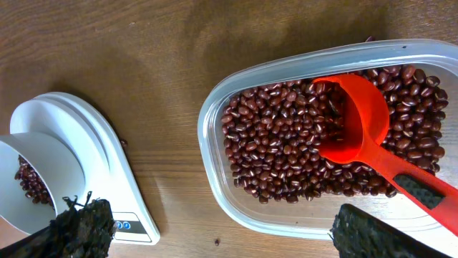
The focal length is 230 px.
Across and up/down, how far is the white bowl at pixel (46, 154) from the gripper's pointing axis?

Left: 7.0in and down: 1.8in.

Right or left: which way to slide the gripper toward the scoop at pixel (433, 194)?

Right.

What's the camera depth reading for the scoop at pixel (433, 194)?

3.8in.

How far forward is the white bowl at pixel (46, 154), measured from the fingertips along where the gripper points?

4.8in.

